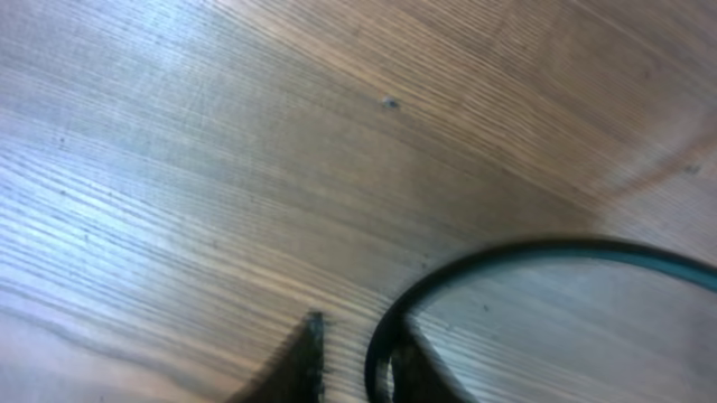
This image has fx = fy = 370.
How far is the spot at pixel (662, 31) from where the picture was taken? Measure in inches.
9.1 inches.
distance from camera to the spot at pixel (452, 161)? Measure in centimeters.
24.1 centimeters.
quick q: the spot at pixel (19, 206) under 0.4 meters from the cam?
Yep.
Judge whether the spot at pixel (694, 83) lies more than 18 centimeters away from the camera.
Yep.
